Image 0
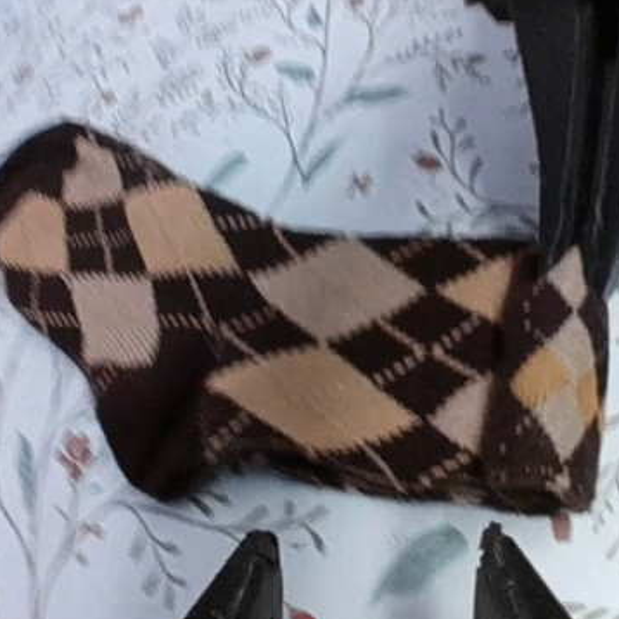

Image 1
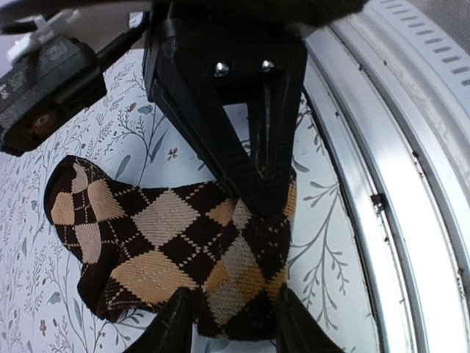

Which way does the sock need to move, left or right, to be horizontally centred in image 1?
right
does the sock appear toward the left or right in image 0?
right
